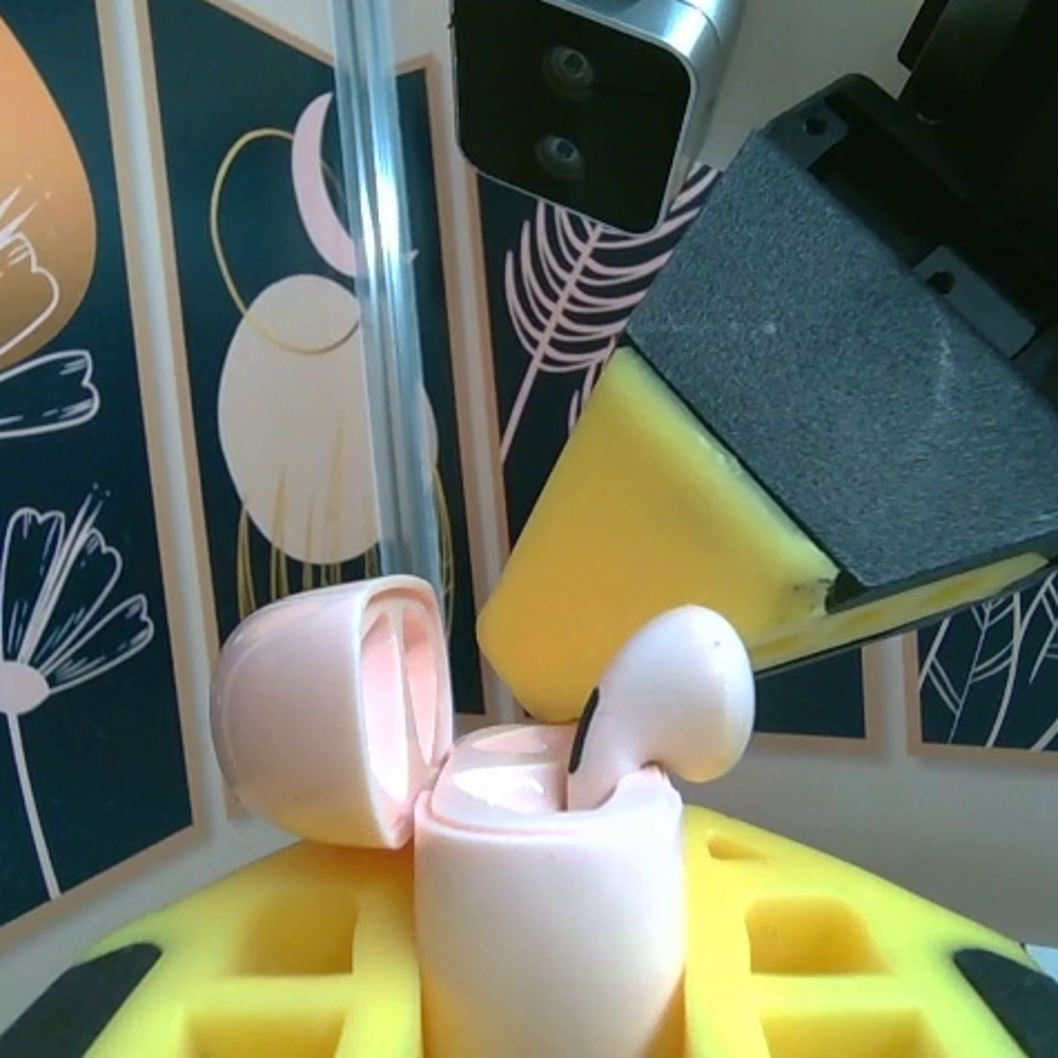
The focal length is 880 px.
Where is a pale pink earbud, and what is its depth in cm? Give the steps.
Pixel: (673, 702)
Edges: (582, 720), (751, 680)
Size in pixels = √((751 − 582)² + (720 − 680)²) = 174 px
Actual size ≈ 1.5 cm
Distance = focal length × actual size / size in pixels = 880 × 1.5 / 174 = 7.6 cm
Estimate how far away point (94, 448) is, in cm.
57.2
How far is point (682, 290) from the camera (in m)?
0.09
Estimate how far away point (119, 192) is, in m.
0.59
